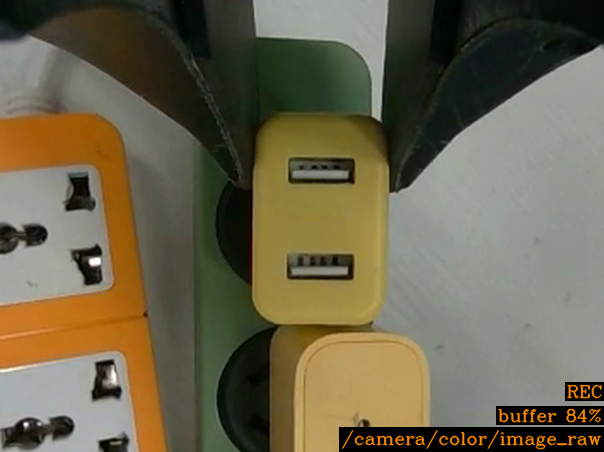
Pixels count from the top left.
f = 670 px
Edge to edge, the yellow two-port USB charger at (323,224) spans 25 mm.
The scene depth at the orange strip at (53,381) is 169 mm.
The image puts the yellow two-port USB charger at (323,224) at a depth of 128 mm.
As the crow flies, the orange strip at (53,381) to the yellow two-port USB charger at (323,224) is 88 mm.
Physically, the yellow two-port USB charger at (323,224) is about 40 mm in length.
